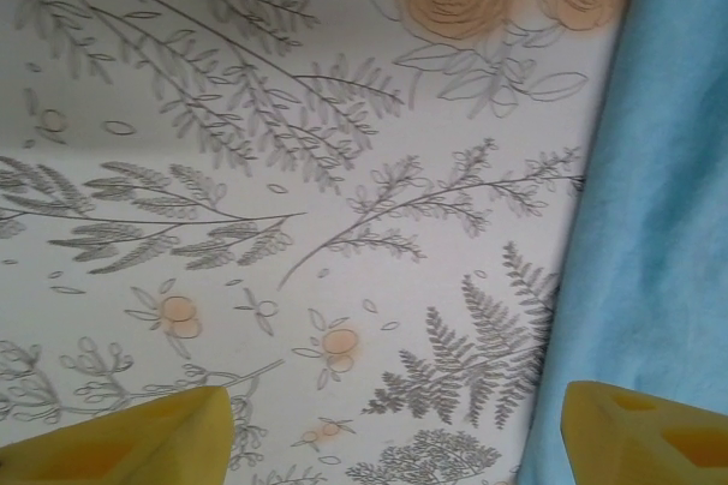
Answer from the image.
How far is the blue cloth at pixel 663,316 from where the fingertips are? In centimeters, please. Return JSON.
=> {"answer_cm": 15.1}
